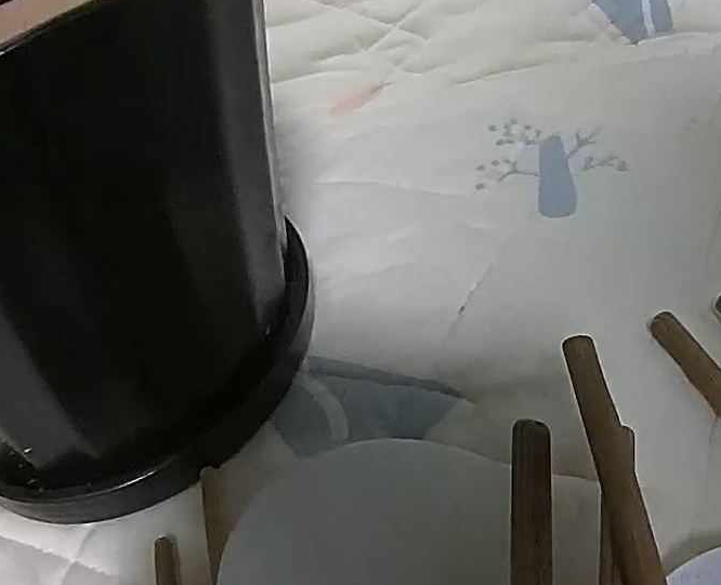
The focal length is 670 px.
<question>in the picture how much farther away the spot at pixel (363, 193) is than the spot at pixel (699, 340)
(A) 80 mm
(B) 51 mm
(C) 32 mm</question>
<answer>B</answer>
<question>Tell which is farther away: the spot at pixel (667, 566) or the spot at pixel (573, 350).
(A) the spot at pixel (573, 350)
(B) the spot at pixel (667, 566)</question>
<answer>A</answer>
<question>Relative to the camera, is the spot at pixel (381, 408) farther off than the spot at pixel (523, 238)?
(A) No
(B) Yes</question>
<answer>A</answer>
<question>Find the distance between the spot at pixel (525, 554) and the camera.
(A) 971 mm
(B) 472 mm
(C) 112 mm
(D) 229 mm</question>
<answer>C</answer>
<question>Distance from the spot at pixel (381, 408) to the spot at pixel (523, 238)?
(A) 156 mm
(B) 76 mm
(C) 108 mm</question>
<answer>B</answer>
<question>Say how far the spot at pixel (573, 350) is from the spot at pixel (363, 193).
(A) 34 mm
(B) 96 mm
(C) 57 mm</question>
<answer>B</answer>
